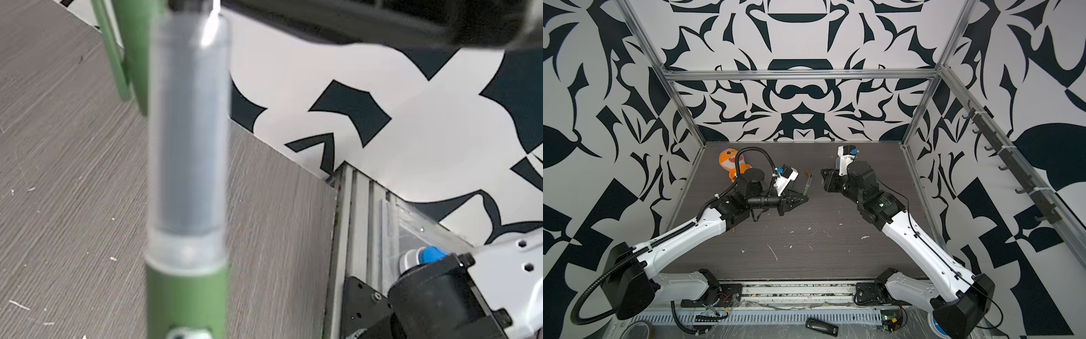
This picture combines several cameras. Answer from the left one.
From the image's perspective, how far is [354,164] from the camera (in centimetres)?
74.0

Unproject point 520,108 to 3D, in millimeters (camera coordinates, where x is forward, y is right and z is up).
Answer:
(665, 300, 71)

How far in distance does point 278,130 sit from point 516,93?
0.299 meters

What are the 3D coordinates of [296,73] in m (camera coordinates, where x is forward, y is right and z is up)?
(0.675, 0.027, 0.126)

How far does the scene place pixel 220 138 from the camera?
0.054 m

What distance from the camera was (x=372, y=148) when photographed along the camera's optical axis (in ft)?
2.372

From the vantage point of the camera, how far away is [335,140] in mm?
724

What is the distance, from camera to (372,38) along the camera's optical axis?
0.112 m

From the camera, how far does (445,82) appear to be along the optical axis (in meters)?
0.657

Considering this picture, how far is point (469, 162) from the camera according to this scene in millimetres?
714

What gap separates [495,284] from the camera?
1.327 ft

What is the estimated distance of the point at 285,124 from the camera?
28.33 inches

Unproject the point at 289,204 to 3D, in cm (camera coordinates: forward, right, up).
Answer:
(60.2, 1.6, -4.1)

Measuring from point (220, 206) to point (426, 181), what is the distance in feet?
2.358
